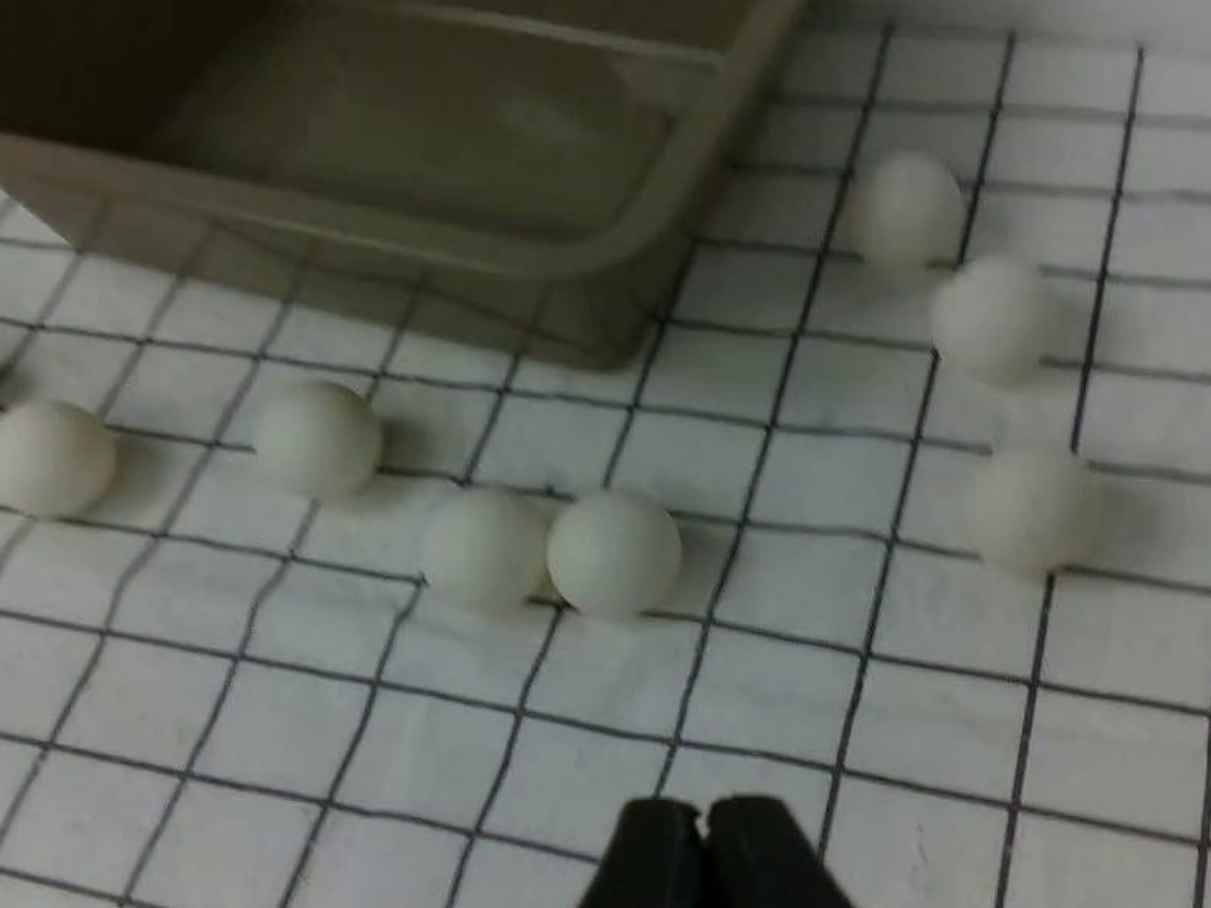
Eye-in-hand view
### Quick check: width of one of the table tennis balls? Answer in cm.
Around 4.1cm.

### What's the camera depth reading for the table tennis balls? Answer in cm.
Around 45.3cm.

